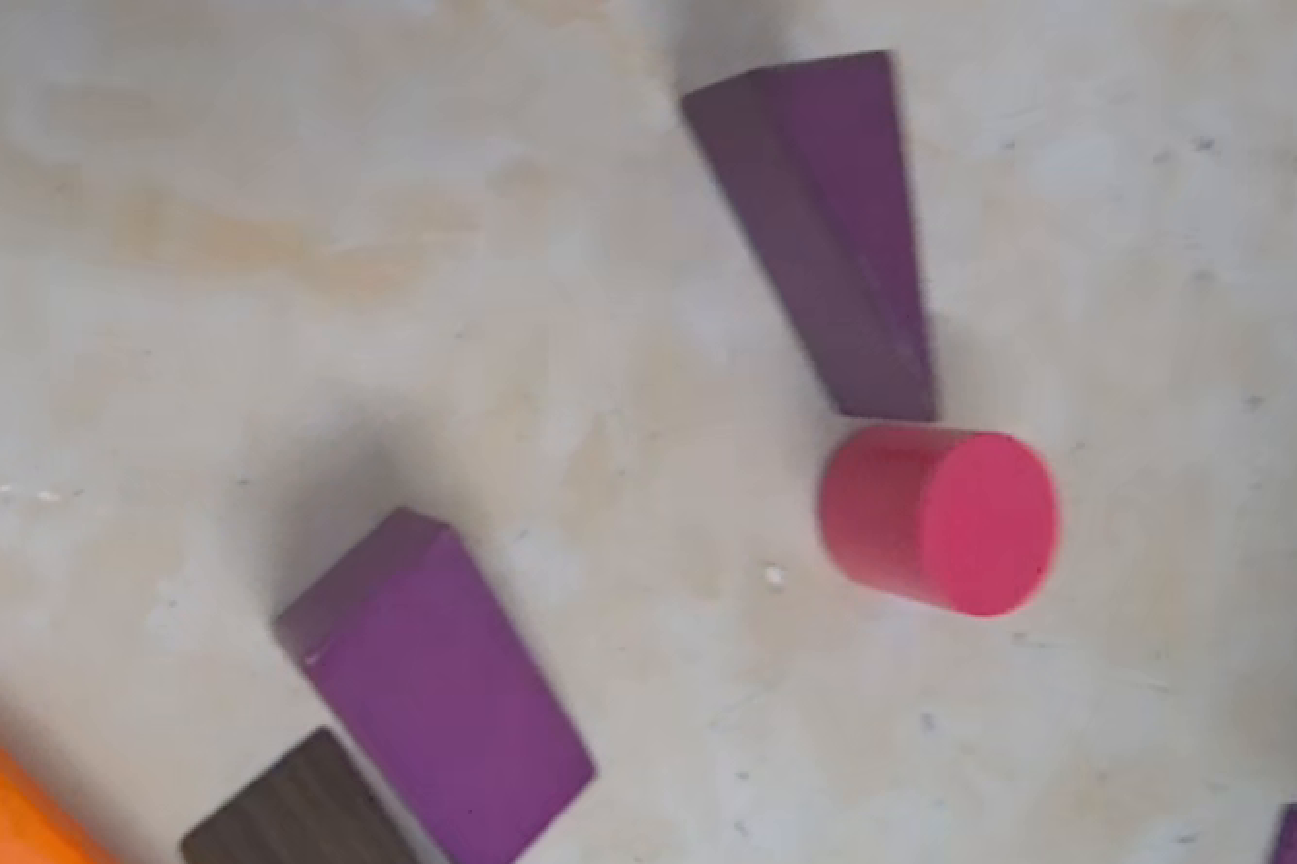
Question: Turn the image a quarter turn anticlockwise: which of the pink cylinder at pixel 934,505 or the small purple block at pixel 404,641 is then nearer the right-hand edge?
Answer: the small purple block

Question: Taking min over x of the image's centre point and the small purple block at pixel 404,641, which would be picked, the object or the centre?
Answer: the object

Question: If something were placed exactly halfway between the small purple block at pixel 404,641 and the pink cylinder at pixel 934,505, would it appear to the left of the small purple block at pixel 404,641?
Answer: no

